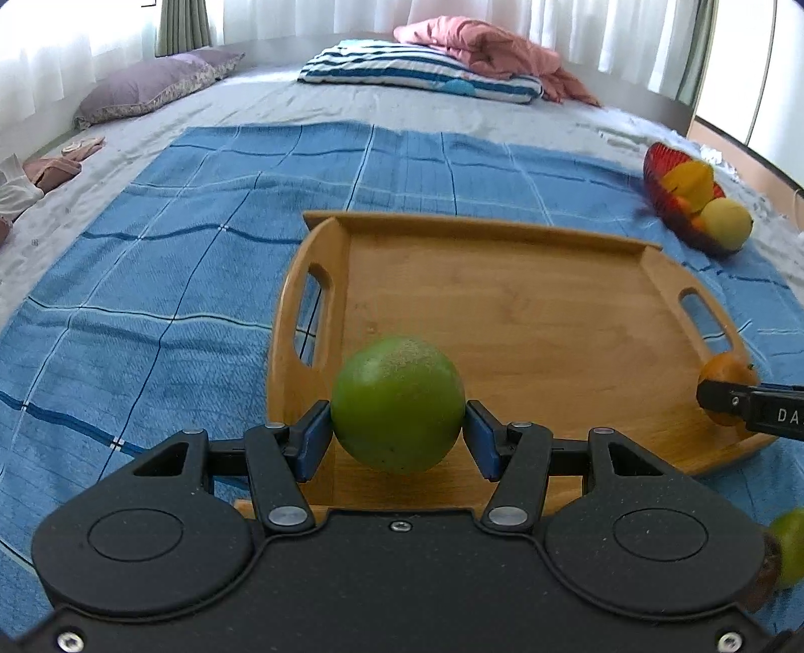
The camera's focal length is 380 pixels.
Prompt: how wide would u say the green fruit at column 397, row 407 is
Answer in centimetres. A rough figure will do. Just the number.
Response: 5

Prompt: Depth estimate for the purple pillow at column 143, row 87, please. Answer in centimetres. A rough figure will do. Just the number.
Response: 77

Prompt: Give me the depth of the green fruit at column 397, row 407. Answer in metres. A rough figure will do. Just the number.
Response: 0.12

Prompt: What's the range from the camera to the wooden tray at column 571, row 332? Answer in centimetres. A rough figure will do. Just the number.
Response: 26

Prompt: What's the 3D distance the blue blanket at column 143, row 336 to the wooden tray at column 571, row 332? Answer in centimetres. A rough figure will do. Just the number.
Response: 32

